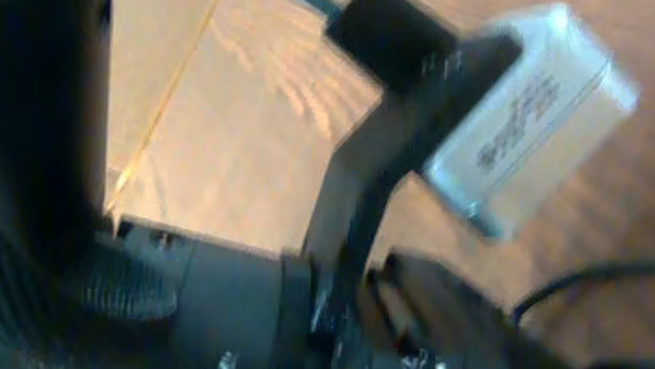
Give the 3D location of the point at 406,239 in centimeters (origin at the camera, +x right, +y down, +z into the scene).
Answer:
(4.0, 2.8, 30.5)

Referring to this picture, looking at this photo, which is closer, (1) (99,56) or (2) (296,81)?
(1) (99,56)

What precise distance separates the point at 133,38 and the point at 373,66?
76.5cm

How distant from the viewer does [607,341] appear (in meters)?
0.198

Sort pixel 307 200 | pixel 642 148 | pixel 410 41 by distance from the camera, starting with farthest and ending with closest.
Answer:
pixel 307 200 > pixel 642 148 > pixel 410 41

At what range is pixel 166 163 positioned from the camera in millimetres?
748

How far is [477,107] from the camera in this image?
0.113 m

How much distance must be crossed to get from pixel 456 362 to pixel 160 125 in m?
0.795

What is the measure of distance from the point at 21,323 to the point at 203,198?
501 mm

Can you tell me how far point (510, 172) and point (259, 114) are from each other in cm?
44.4

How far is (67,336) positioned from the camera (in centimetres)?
9.9

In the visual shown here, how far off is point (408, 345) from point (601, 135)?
0.053 meters

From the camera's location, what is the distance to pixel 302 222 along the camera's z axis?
40.1 cm

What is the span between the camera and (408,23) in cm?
13.6

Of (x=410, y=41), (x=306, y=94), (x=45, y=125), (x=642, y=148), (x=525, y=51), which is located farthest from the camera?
(x=306, y=94)

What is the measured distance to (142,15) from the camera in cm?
82.4

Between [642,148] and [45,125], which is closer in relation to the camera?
[45,125]

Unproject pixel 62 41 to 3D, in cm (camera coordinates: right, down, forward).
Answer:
(-3.4, -1.8, 7.7)

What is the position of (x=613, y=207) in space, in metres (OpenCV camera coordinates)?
(0.101, 0.008, 0.216)

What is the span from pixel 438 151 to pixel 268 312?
0.049 meters

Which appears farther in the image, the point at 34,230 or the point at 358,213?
the point at 358,213

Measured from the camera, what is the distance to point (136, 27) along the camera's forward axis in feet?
2.715

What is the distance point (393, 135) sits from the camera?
0.121 metres
